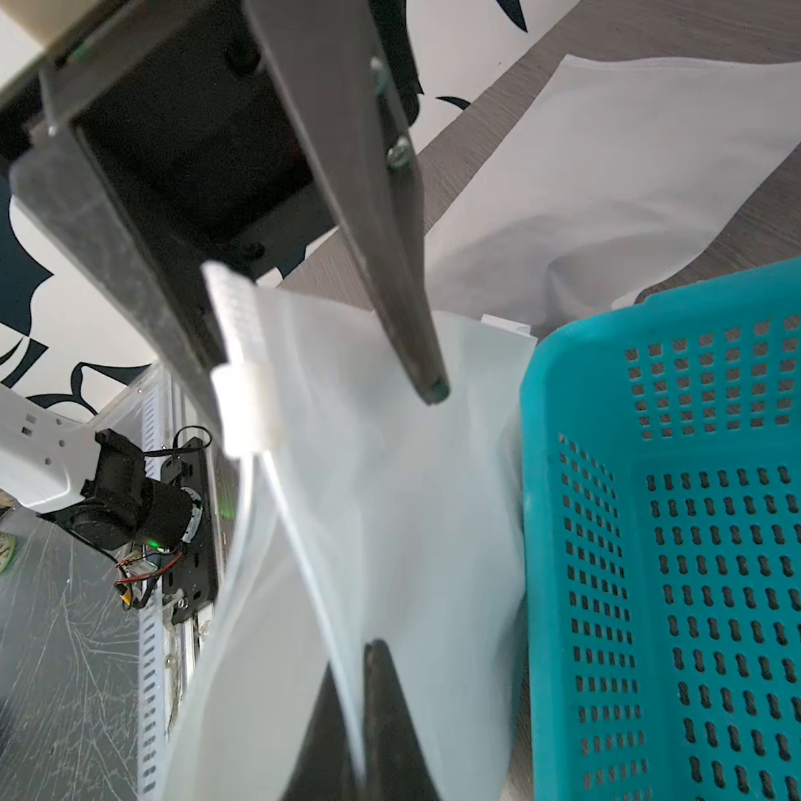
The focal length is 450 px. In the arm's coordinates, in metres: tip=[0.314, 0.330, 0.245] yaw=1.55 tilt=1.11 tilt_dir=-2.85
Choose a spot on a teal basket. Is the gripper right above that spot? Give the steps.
Teal basket: at (781, 429)
Spot straight below the gripper: (537, 685)
Error right in the image: about 0.131 m
Error up in the image: about 0.114 m
Image right, in the arm's axes = (cos(yaw), sin(yaw)) = (cos(1.55), sin(1.55)) = (0.021, 1.000)
Image up, in the arm's axes = (-sin(yaw), cos(yaw)) = (-1.000, 0.021)
Move = error right * image right + error up * image up = 0.131 * (0.021, 1.000) + 0.114 * (-1.000, 0.021) = (-0.111, 0.133) m
Goal = tip + move = (0.314, 0.330) + (-0.111, 0.133) = (0.203, 0.463) m
Length of the move = sqrt((-0.111)^2 + 0.133^2) = 0.173 m
Lined up (within 0.02 m)? 0.173 >= 0.02, so no
